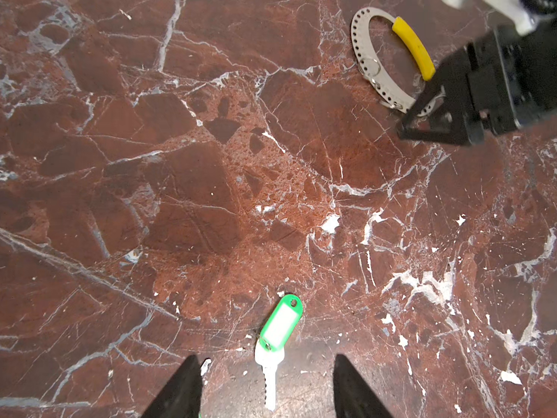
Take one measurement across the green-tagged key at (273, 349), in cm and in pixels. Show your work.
True span ≈ 2.5 cm
Endpoints: (256, 345), (284, 353)
Span in pixels = sqrt((284 - 256)^2 + (353 - 345)^2) = 29 px
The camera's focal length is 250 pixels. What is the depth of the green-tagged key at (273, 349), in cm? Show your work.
Distance = focal length * true span / span in pixels = 250 * 2.5 / 29 = 21.6 cm
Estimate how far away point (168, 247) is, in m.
0.21
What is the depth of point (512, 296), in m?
0.28
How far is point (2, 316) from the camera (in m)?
0.17
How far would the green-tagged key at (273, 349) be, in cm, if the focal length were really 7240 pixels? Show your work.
Distance = focal length * true span / span in pixels = 7240 * 2.5 / 29 = 624.1 cm
